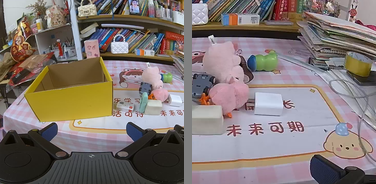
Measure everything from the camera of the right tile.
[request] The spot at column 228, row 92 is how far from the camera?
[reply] 30.5 cm
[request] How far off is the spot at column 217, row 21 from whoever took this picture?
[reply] 71.3 cm
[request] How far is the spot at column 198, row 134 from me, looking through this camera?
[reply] 27.9 cm
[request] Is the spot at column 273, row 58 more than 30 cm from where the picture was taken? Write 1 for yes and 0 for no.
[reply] 1
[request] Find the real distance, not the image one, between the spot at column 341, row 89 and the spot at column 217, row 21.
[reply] 55.0 cm
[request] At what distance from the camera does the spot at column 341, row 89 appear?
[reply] 48.0 cm
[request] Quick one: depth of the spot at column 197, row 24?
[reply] 64.8 cm
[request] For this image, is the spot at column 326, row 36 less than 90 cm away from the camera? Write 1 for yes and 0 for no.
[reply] 1
